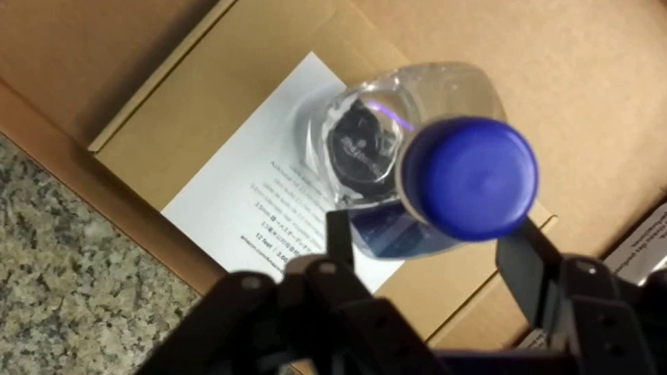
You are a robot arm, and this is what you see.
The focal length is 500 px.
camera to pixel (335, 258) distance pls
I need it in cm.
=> About 13.4 cm
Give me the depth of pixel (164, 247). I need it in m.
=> About 0.291 m
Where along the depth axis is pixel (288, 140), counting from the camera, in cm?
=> About 29.2 cm
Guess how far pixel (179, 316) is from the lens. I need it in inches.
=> About 13.3 in
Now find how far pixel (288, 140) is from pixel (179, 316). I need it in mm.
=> About 145 mm
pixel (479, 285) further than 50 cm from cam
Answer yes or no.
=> No
